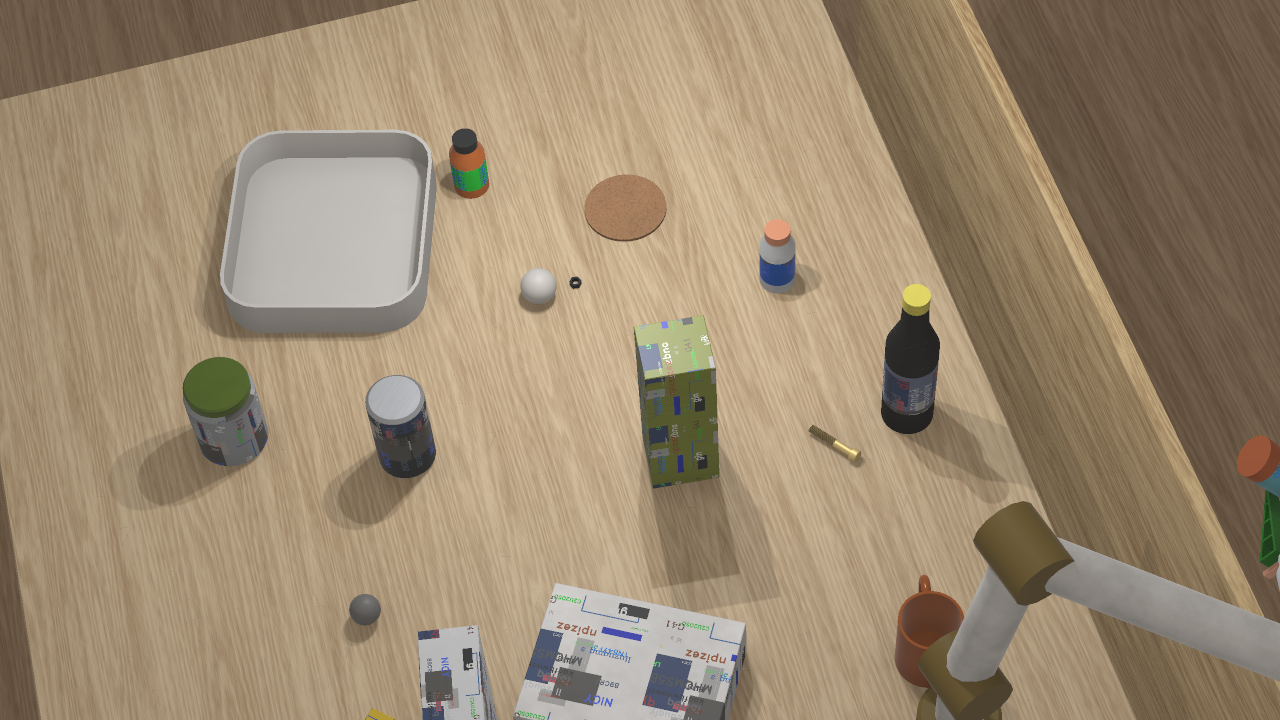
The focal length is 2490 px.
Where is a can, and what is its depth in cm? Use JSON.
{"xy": [400, 426], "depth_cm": 274.6}
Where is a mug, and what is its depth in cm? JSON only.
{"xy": [923, 628], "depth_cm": 269.4}
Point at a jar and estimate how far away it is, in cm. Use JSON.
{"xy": [224, 411], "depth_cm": 276.8}
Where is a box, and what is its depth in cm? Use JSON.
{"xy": [678, 401], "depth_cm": 267.8}
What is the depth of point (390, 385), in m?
2.766
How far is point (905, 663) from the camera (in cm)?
264.2
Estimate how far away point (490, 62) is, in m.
3.185
